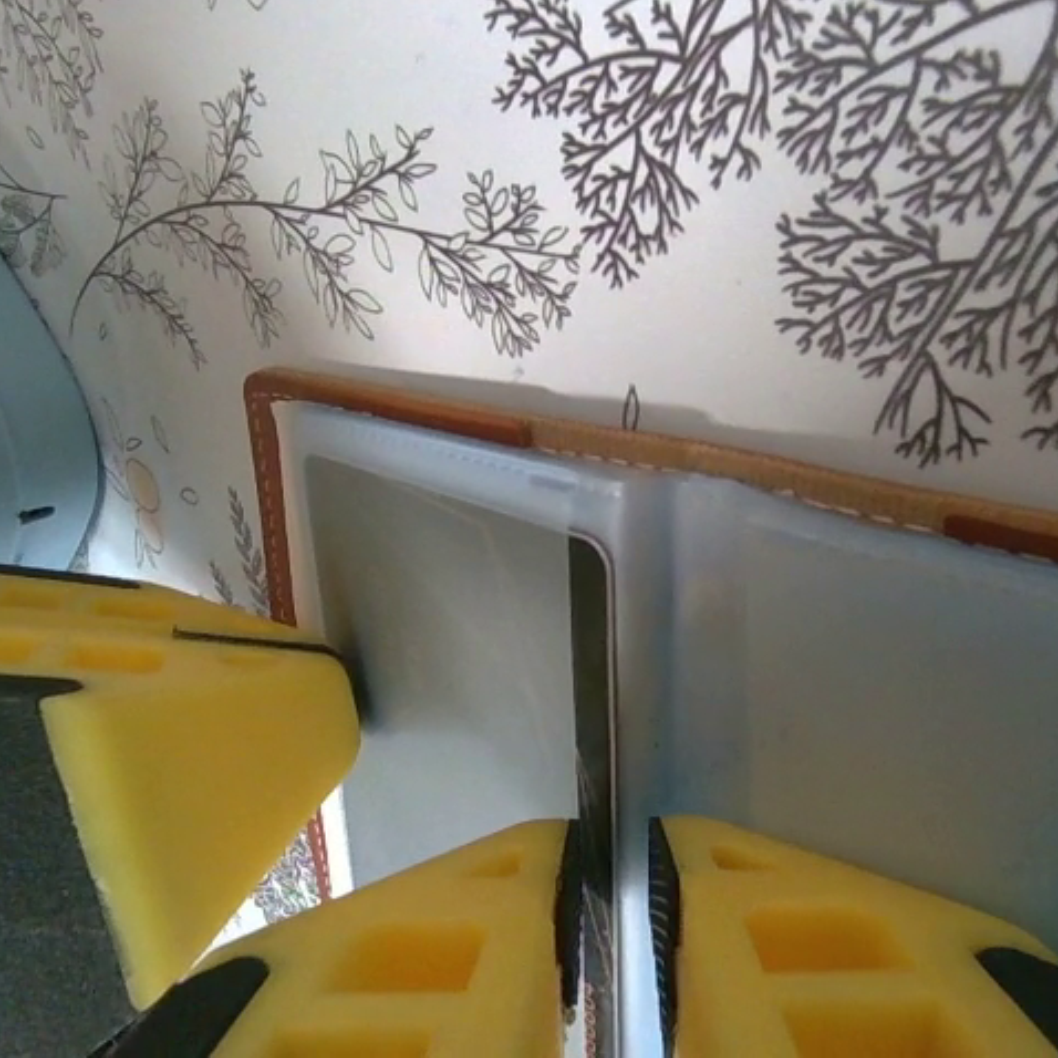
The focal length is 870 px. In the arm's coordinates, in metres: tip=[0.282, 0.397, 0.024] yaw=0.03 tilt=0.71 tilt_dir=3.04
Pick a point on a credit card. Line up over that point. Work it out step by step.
Credit card: pixel (594, 662)
Spot straight below the gripper: (633, 841)
Gap right in the image ≈ -0.004 m
Gap up in the image ≈ 0.020 m
Image right, in the arm's axes = (cos(yaw), sin(yaw)) = (cos(0.03), sin(0.03)) = (1.000, 0.030)
Image up, in the arm's axes = (-sin(yaw), cos(yaw)) = (-0.030, 1.000)
Move = gap right × image right + gap up × image up = -0.004 × (1.000, 0.030) + 0.020 × (-0.030, 1.000) = (-0.005, 0.020) m
Goal = tip + move = (0.282, 0.397) + (-0.005, 0.020) = (0.277, 0.417) m
Distance to move = √((-0.005)² + 0.020²) = 0.021 m
Lined up to begin with (within 0.02 m)? 0.021 ≥ 0.02, so no
